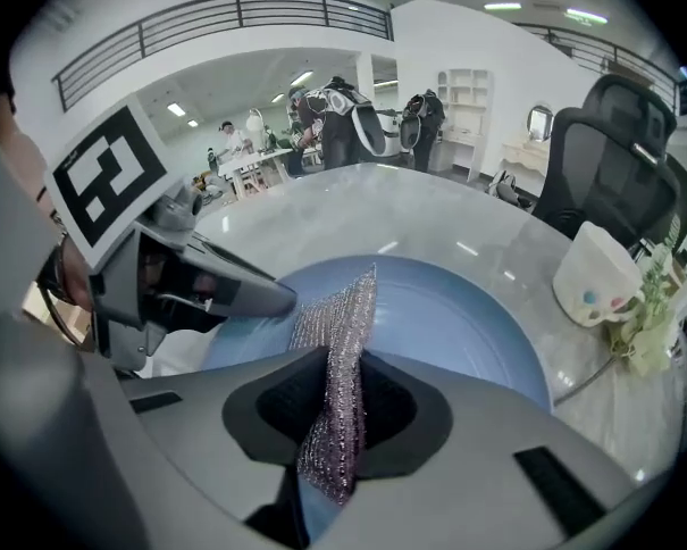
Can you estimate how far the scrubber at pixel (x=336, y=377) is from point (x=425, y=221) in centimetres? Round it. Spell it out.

Twenty-seven centimetres

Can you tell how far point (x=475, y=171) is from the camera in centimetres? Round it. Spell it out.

Two hundred eighteen centimetres

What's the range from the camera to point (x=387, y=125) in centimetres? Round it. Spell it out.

Two hundred thirty-three centimetres

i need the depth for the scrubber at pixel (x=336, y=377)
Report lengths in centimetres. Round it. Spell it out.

Nine centimetres

